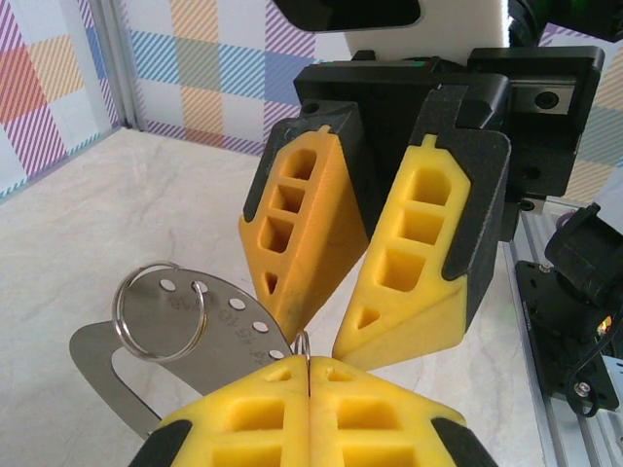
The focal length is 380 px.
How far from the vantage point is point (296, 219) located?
0.11m

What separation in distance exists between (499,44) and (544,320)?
0.41m

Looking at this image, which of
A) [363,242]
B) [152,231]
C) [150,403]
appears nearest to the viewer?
[363,242]

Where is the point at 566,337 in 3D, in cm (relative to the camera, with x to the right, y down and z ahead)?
(28.6, 11.3, 41.6)

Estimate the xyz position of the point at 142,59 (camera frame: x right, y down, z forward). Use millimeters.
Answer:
(-317, -340, 736)

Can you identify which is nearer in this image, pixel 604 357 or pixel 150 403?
pixel 150 403

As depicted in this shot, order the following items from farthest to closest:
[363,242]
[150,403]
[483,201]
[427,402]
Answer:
1. [150,403]
2. [363,242]
3. [483,201]
4. [427,402]

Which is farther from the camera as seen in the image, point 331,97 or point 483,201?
point 331,97

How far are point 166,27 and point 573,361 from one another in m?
0.79

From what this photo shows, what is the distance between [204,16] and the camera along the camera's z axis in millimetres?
658

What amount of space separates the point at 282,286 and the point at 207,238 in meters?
0.43

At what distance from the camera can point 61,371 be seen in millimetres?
358

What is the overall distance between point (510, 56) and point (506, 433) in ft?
1.17

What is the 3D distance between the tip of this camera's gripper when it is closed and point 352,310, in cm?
2.0

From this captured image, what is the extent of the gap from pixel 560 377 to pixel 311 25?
432 millimetres

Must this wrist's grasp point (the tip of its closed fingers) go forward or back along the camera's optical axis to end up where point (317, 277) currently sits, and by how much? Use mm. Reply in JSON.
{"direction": "forward", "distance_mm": 31}

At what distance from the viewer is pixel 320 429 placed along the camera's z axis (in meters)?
0.06

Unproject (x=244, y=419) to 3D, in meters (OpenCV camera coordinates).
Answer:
(-0.012, 0.036, 0.073)

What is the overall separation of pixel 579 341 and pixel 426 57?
42.4 centimetres

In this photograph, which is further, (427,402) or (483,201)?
(483,201)

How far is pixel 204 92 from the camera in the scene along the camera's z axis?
2.447 ft

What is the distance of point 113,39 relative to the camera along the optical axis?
0.70 metres

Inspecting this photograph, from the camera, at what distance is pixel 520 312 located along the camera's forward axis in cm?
46.4

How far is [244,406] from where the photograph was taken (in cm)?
7.2

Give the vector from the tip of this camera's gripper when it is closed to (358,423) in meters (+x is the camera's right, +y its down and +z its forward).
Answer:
(0.009, 0.002, -0.019)

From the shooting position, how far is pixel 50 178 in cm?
59.5

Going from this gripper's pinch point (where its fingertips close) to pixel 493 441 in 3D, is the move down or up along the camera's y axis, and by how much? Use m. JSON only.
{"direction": "down", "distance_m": 0.151}
